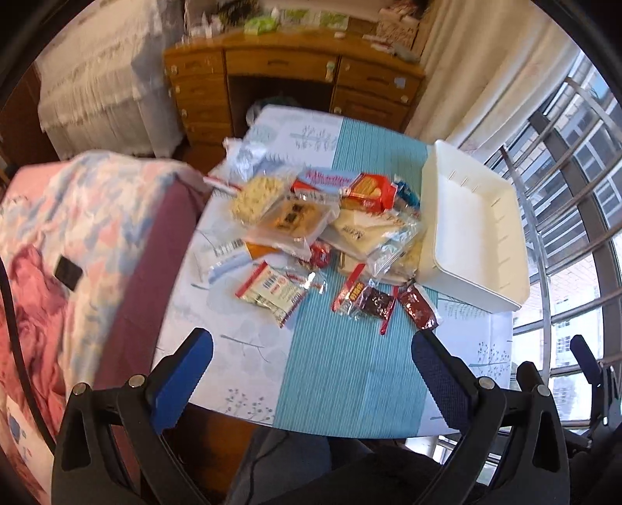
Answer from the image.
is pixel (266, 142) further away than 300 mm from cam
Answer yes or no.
Yes
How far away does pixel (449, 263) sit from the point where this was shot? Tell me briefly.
Somewhere near 411 mm.
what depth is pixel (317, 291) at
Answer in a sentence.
Its depth is about 370 mm.
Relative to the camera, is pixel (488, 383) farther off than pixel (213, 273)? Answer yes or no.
No
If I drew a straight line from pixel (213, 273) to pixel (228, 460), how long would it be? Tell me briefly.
Best guess: 964 mm.
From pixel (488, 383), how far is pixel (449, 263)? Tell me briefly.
407 mm
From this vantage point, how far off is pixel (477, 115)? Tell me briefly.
About 379 mm.
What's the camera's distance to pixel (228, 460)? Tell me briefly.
747 mm or so.
